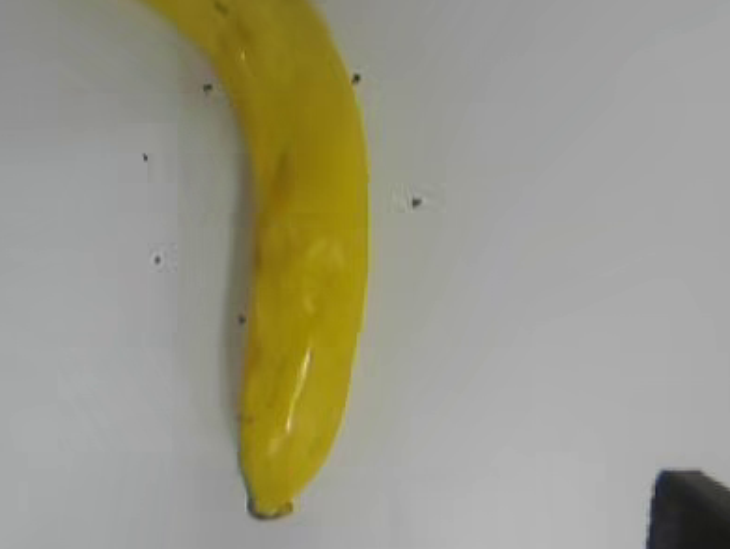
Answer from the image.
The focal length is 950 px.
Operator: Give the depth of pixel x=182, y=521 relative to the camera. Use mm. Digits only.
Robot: 307
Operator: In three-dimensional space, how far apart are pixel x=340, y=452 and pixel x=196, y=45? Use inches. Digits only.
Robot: 5.3
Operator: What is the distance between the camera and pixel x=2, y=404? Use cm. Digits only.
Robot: 30.0
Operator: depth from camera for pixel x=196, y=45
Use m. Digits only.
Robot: 0.275
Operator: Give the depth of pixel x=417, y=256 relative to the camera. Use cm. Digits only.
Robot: 30.9
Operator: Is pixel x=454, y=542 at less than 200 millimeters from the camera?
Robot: no
